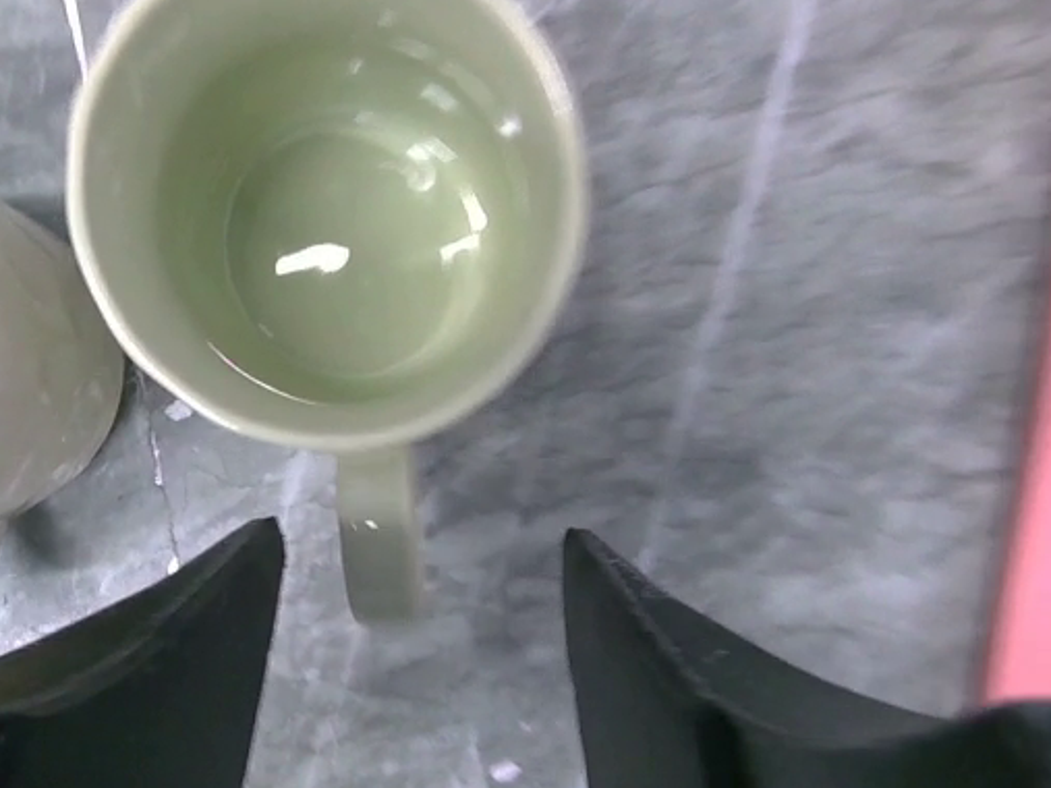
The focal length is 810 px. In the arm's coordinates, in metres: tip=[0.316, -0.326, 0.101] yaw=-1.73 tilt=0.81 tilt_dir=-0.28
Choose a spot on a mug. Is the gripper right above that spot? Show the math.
Mug: pixel (328, 193)
Spot straight below the gripper: (419, 539)
Error right in the image ≈ -0.020 m
Error up in the image ≈ 0.081 m
Image right, in the arm's axes = (cos(yaw), sin(yaw)) = (cos(-1.73), sin(-1.73)) = (-0.159, -0.987)
Image up, in the arm's axes = (-sin(yaw), cos(yaw)) = (0.987, -0.159)
Move = error right * image right + error up * image up = -0.020 * (-0.159, -0.987) + 0.081 * (0.987, -0.159) = (0.083, 0.007) m
New position = tip + move = (0.316, -0.326) + (0.083, 0.007) = (0.399, -0.319) m
Length of the move = sqrt(0.083^2 + 0.007^2) = 0.083 m
Lined up (within 0.02 m)? 0.083 >= 0.02, so no
